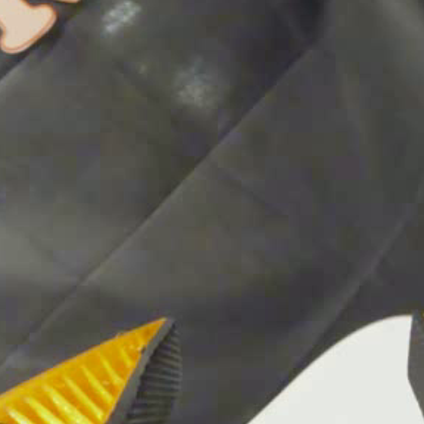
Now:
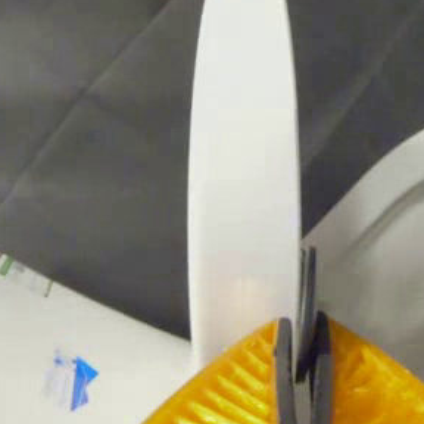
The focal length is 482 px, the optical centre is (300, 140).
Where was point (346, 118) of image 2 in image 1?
[335, 325]
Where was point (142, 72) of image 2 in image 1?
[133, 269]
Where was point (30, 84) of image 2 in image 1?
[26, 270]
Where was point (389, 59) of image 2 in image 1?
[388, 252]
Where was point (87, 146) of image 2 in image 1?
[79, 334]
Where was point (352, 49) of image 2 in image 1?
[348, 245]
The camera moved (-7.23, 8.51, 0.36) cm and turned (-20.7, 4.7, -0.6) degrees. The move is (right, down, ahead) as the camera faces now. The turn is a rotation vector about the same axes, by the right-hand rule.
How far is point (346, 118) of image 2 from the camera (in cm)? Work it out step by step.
Match in image 1: (335, 325)
Lens distortion: too large to triangulate
Depth ≈ 78.3 cm
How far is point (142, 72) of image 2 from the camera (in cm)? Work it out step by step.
Match in image 1: (133, 269)
Lens distortion: too large to triangulate
Depth ≈ 67.2 cm
